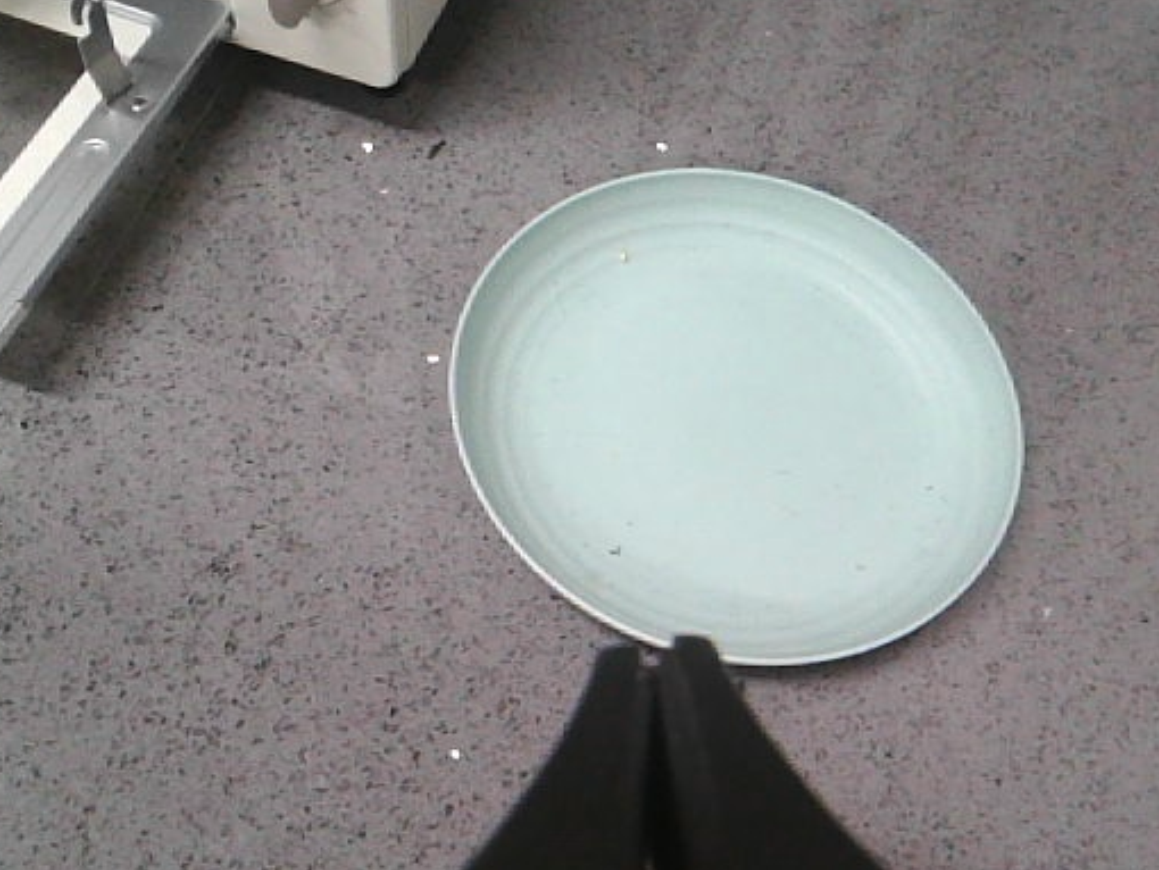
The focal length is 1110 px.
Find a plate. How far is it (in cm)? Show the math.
Pixel: (735, 412)
Endpoints: (455, 348), (1018, 484)
Apparent span = √((1018 − 455)² + (484 − 348)²) = 579 px
Physical span ≈ 19.8 cm
Depth = focal length × physical span ÷ apparent span = 1110 × 19.8 ÷ 579 = 38.0 cm
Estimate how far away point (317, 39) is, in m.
0.417
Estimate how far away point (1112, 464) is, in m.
0.428
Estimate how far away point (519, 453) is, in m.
0.384
